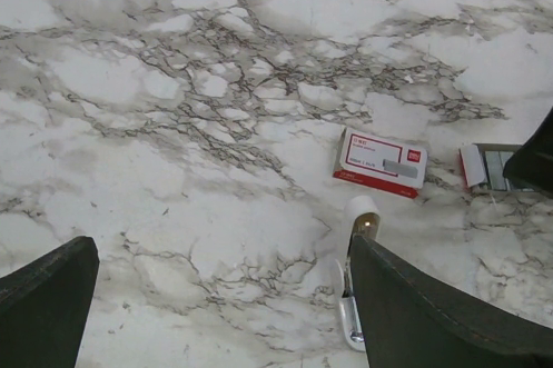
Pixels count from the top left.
gripper lateral delta to the red-and-white box seen at (381, 163):
11.5 cm to the right.
axial distance tip to the red-and-white box seen at (381, 163):
17.5 cm.
